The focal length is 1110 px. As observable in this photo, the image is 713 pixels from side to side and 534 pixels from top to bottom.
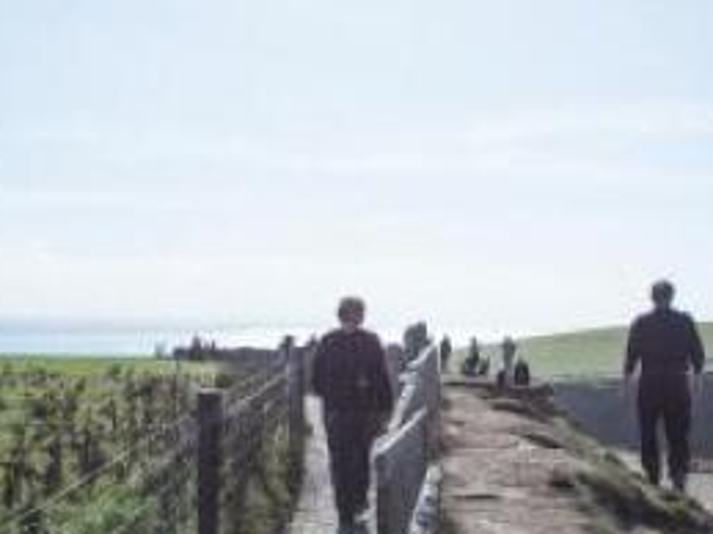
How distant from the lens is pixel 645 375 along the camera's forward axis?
1510cm

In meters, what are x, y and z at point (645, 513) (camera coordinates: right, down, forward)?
(3.95, 3.37, 14.87)

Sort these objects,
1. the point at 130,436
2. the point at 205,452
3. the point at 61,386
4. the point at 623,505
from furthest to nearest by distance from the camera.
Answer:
the point at 61,386 → the point at 130,436 → the point at 623,505 → the point at 205,452

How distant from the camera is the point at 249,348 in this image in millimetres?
40949

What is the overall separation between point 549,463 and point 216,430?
6.92 m

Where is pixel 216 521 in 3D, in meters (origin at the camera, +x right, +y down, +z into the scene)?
(-1.33, 2.42, 10.41)

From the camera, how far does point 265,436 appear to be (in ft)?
55.7

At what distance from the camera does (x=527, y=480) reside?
14779 mm

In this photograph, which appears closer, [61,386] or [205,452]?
[205,452]

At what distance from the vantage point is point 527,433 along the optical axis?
1939cm

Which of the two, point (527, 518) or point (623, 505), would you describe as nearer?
point (527, 518)

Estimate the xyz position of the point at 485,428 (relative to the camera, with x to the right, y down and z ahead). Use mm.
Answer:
(2315, 2893, 19646)

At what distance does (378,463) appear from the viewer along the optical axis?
7010mm

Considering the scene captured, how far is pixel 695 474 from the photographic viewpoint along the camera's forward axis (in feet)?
78.7

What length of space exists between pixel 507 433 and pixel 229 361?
21.4 m

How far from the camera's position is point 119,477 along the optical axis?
14793 mm

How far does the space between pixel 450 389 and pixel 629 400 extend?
10.9 metres

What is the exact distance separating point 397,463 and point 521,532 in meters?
4.91

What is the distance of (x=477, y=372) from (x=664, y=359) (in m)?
21.9

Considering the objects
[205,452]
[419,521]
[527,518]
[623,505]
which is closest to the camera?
[419,521]

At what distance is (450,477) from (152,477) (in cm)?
401

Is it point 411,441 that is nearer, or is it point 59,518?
point 411,441

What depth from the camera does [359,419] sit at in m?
13.1
